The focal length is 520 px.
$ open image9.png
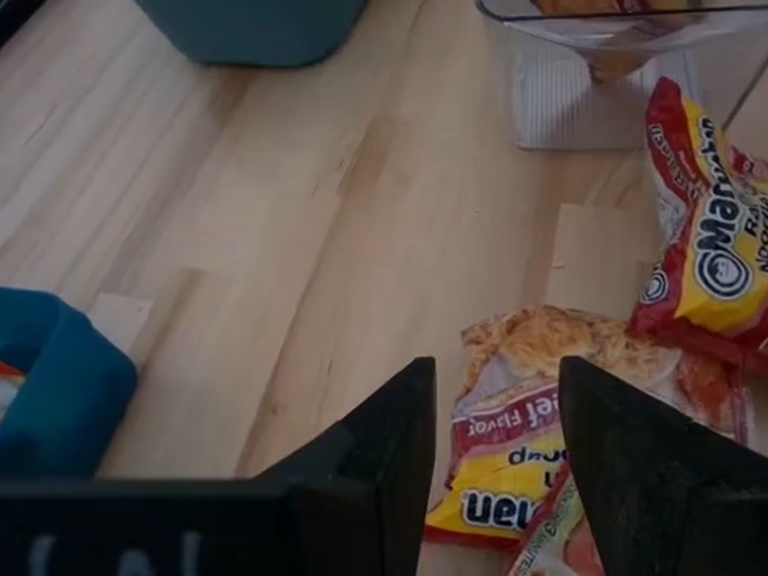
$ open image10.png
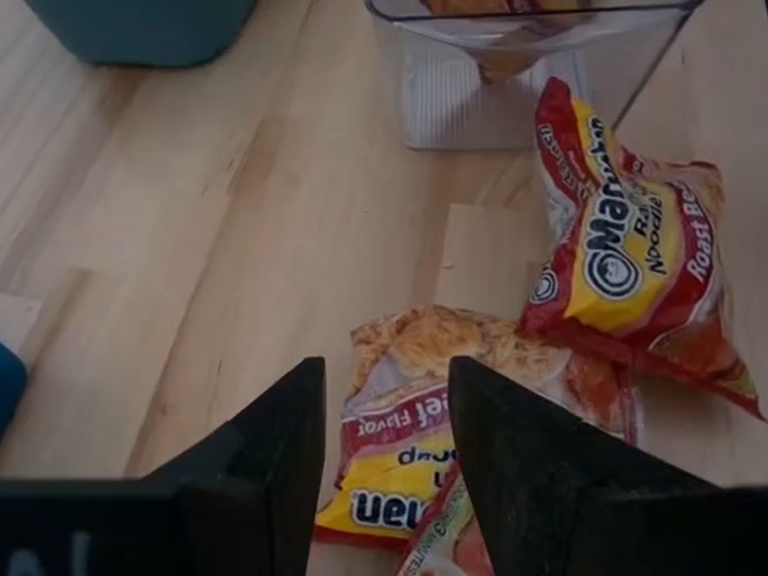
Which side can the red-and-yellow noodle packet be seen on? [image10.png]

Right

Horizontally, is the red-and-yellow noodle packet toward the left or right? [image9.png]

Right

